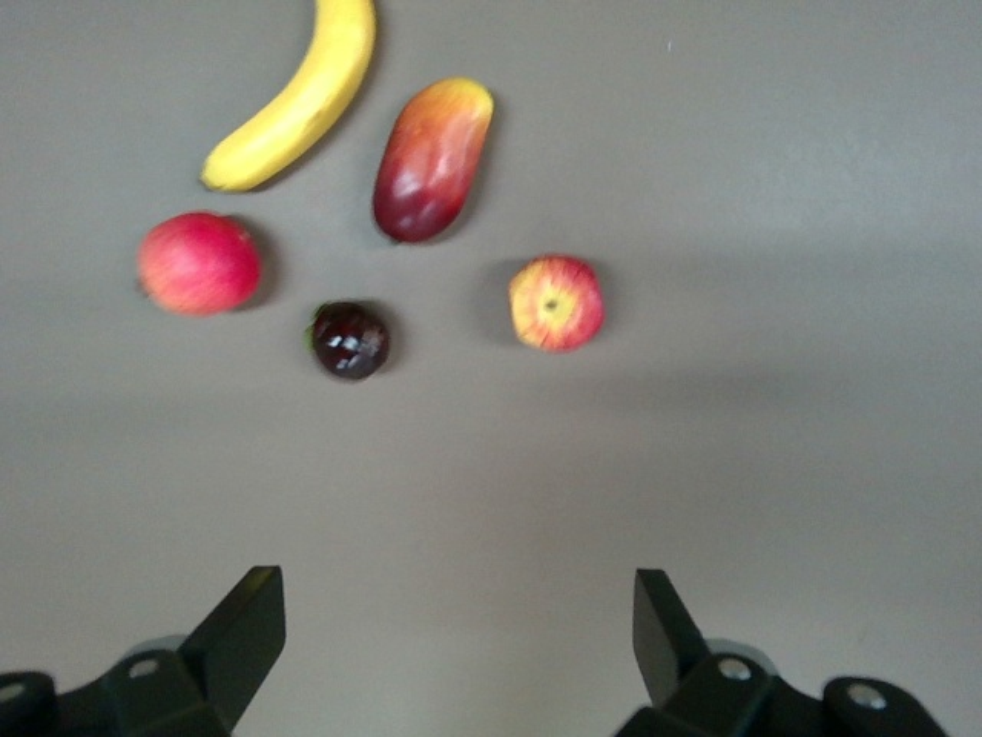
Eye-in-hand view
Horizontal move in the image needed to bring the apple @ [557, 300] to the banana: left.
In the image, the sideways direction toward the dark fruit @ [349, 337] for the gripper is left.
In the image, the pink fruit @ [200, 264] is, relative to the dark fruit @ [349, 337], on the left.
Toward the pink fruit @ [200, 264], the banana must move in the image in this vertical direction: down.
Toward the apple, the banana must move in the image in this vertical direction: down.
